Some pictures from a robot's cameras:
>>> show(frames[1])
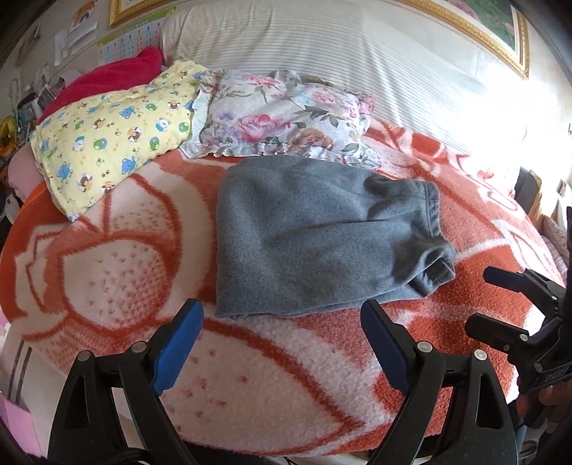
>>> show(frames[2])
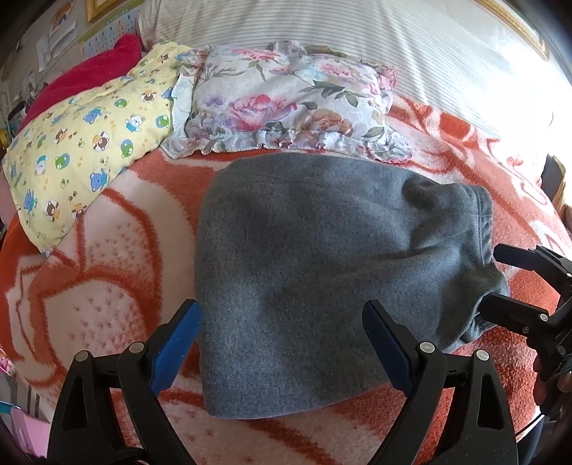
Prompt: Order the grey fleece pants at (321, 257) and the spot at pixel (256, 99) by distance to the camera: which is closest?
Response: grey fleece pants at (321, 257)

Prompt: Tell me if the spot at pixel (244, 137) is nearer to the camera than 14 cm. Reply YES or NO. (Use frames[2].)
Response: NO

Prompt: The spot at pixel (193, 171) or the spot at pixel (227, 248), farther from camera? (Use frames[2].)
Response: spot at pixel (193, 171)

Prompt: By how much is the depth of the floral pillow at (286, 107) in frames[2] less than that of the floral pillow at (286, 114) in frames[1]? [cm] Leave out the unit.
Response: 11.3

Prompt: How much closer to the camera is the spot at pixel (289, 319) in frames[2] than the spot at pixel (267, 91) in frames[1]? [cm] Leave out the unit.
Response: 28.8

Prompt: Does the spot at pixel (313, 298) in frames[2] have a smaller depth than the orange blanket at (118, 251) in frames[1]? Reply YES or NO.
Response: YES

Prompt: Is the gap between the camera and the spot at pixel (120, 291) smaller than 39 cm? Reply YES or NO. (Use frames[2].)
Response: YES

